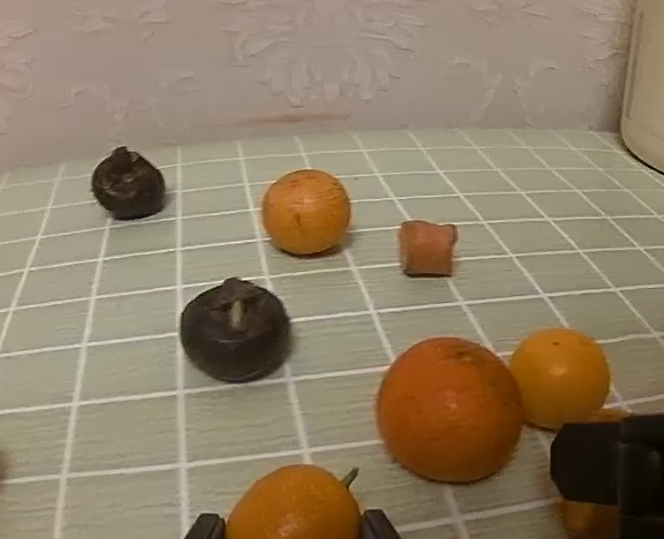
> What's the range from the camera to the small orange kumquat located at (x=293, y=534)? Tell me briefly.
About 0.129 m from the camera.
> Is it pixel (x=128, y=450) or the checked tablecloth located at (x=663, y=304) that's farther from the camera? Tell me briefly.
My answer is the checked tablecloth located at (x=663, y=304).
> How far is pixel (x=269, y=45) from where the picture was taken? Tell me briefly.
That's 0.429 m.
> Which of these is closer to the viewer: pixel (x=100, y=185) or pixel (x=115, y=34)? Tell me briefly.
Pixel (x=100, y=185) sits closer.
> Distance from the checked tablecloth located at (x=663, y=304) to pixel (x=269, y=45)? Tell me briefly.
It's about 0.297 m.
